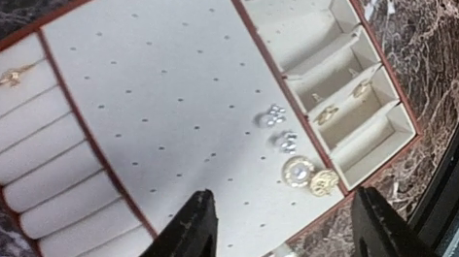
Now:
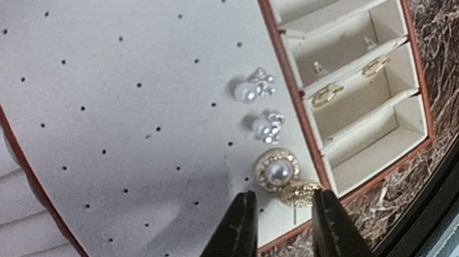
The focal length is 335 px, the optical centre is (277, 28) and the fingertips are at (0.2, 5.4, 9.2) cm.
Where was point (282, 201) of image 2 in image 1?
[307, 194]
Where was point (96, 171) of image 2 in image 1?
[175, 189]
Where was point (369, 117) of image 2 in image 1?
[364, 127]
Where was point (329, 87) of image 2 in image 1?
[326, 109]
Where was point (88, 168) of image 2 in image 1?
[169, 188]
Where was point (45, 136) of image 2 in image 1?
[137, 170]
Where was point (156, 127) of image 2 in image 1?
[211, 153]
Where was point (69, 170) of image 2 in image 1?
[156, 191]
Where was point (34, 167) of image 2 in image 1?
[131, 193]
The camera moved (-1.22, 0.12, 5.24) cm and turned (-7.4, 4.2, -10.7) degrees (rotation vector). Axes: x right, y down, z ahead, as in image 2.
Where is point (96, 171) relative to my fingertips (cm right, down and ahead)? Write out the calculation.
In image 1: (175, 189)
Lens distortion: noticeable, but triangulation still works here
Corrected for the turn = (175, 189) rotated by (7.4, -4.2, 10.7) degrees = (129, 119)
Shift in y = 119 − 171 = -52 px
Pixels from centre = 119 − 28 = 91 px
Depth = (focal length × move down − pixels from centre × move ahead) / shift = (335 × 0.12 − 91 × 5.24) / (-52) = (40.2 − 476.84) / (-52) = -436.64 / (-52) = 8.4 cm
Right of the camera ≈ -5.4 cm
Down from the camera ≈ 4.3 cm
Offset = (right, down, depth) − fingertips = (-5.4, 4.3, 8.4) − (0.2, 5.4, 9.2) = (-5.6, -1.1, -0.8) cm
Between the fingers? no
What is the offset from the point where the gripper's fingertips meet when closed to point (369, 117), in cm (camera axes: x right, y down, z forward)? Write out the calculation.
In image 1: (364, 127)
Lens distortion: small
Corrected for the turn = (364, 127) rotated by (7.4, -4.2, 10.7) degrees = (321, 92)
Shift in x = 321 − 369 = -48 px
Pixels from centre = 321 − 277 = 44 px
Depth = (focal length × move right − pixels from centre × move ahead) / shift = (335 × (-1.22) − 44 × 5.24) / (-48) = (-408.7 − 230.56) / (-48) = -639.26 / (-48) = 13.3 cm
Right of the camera ≈ 3.8 cm
Down from the camera ≈ 3.7 cm
Offset = (right, down, depth) − fingertips = (3.8, 3.7, 13.3) − (0.2, 5.4, 9.2) = (3.6, -1.7, 4.1) cm
Between the fingers? no
